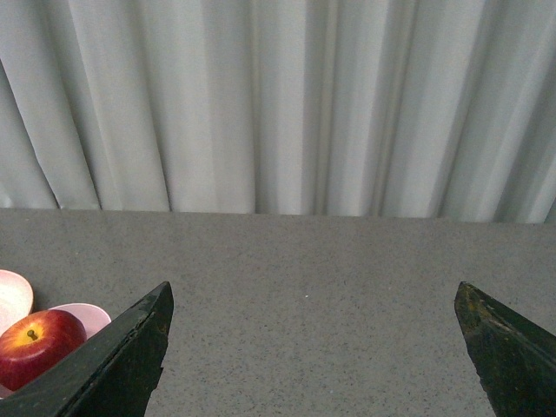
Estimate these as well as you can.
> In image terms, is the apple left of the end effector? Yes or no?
Yes.
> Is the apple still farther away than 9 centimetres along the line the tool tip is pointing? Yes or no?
Yes.
